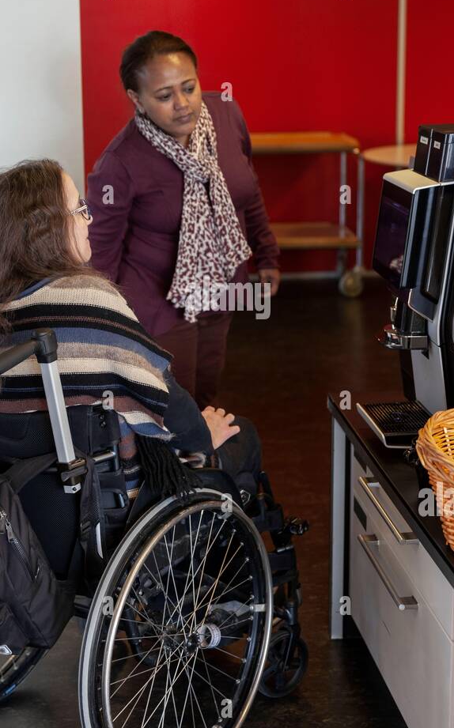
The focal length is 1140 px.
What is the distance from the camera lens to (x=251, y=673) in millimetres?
2439

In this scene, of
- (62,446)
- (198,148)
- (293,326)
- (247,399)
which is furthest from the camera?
(293,326)

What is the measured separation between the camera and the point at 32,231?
2.17m

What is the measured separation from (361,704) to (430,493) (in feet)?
2.60

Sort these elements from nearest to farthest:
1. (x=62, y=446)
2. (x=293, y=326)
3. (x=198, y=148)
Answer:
(x=62, y=446) → (x=198, y=148) → (x=293, y=326)

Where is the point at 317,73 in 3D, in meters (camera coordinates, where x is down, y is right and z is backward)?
(-1.75, 0.55, -6.83)

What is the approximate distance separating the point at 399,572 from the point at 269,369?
3121 millimetres

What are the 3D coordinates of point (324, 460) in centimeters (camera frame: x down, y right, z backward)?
(36, 36, -421)

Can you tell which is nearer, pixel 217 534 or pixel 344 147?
pixel 217 534

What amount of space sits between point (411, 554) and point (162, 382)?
577 mm

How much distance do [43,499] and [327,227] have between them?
4.98 m

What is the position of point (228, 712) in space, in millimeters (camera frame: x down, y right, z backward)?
(728, 4, -2398)

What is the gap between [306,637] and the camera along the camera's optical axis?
116 inches

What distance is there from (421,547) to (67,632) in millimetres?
1245

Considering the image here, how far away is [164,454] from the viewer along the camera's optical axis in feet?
7.26

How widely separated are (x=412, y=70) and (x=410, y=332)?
193 inches

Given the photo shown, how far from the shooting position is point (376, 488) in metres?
2.48

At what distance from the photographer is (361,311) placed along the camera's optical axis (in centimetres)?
644

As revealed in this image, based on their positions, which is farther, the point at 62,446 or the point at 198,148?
the point at 198,148

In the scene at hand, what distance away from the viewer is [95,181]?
124 inches

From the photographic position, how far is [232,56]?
6741mm

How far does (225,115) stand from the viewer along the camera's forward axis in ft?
11.0

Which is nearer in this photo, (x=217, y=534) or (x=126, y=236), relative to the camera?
(x=217, y=534)
